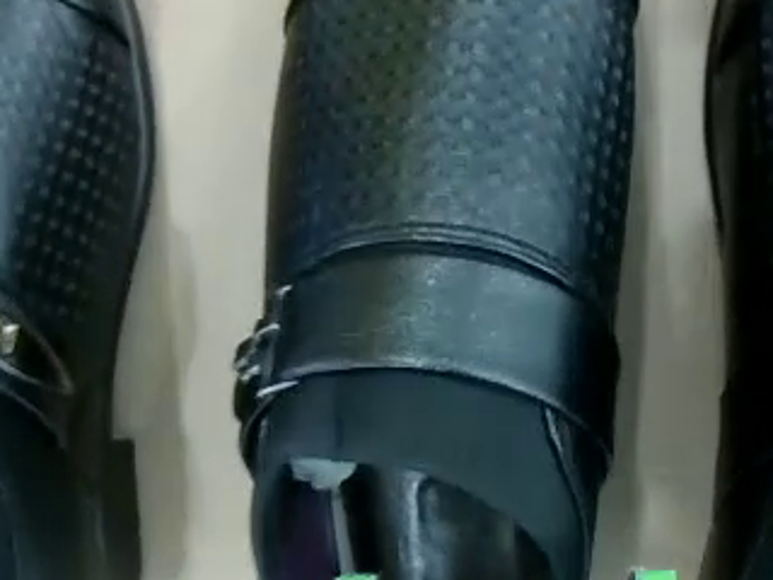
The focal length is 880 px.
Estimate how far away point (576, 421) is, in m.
0.15
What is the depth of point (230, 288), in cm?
23.6
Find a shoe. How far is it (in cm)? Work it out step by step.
Position in the image: (448, 141)
Edge pixels: (262, 316), (616, 340)
Apparent span = sqrt((616 - 262)^2 + (340 - 316)^2) = 355 px
Actual span ≈ 6.8 cm
Distance = focal length * actual span / apparent span = 880 * 6.8 / 355 = 16.9 cm
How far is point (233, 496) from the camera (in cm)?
25.4
